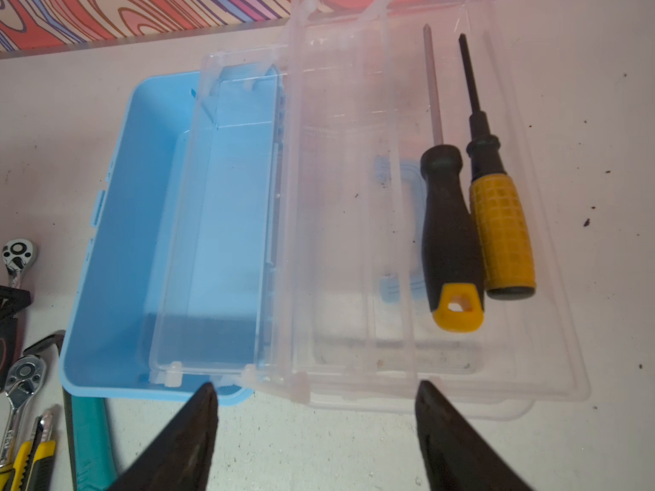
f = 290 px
**Would it be wrong to say the part of the light blue tool kit box seen at (130, 227) is in the left half of the picture?**
no

**If the robot kept only the right half of the image, would the ratchet still be visible?**
no

**If a plan requires the ratchet to be right of the gripper in the camera view, is that requirement met?**
no

